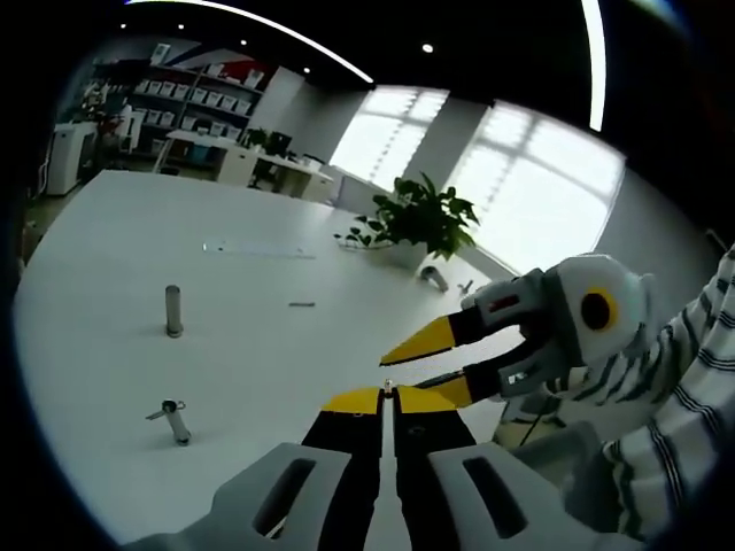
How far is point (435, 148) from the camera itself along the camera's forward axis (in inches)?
103.88

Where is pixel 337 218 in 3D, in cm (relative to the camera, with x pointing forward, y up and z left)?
(111.8, 29.7, 22.5)

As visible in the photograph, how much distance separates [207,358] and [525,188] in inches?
107.33

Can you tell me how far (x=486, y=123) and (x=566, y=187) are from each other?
1.23 m

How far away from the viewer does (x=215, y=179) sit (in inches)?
85.84

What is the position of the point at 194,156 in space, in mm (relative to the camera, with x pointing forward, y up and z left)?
(2948, 2243, 3423)

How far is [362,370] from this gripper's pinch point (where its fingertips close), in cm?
24.9

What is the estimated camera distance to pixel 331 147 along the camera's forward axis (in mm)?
3990

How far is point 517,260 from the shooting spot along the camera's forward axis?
2183mm

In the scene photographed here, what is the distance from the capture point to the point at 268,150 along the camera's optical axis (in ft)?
9.29

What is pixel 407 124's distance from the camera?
9.988 ft

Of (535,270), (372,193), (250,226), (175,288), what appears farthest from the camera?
(372,193)

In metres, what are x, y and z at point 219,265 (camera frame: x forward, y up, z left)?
(0.378, 0.028, 0.306)

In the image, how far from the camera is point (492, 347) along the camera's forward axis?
26.19 inches

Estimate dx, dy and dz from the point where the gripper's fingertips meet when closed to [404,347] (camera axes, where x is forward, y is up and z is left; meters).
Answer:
(0.025, 0.019, -0.009)

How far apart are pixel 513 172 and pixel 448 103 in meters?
1.34

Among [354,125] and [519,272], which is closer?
[519,272]

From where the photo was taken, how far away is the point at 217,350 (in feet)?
0.79

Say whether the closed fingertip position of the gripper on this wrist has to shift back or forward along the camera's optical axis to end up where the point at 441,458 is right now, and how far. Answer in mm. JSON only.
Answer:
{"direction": "back", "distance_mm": 63}

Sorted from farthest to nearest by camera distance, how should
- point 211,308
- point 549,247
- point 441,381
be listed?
point 549,247
point 211,308
point 441,381

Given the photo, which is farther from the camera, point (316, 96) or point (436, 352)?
point (316, 96)

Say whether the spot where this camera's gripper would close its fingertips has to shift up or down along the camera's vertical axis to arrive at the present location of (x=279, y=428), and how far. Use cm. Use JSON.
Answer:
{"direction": "down", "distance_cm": 9.6}

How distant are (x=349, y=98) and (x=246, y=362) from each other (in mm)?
5181

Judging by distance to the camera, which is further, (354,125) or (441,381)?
(354,125)

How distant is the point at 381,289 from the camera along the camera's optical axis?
2.124ft

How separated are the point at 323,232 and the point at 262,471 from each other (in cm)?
83.8

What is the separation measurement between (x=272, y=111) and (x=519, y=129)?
14.912 feet
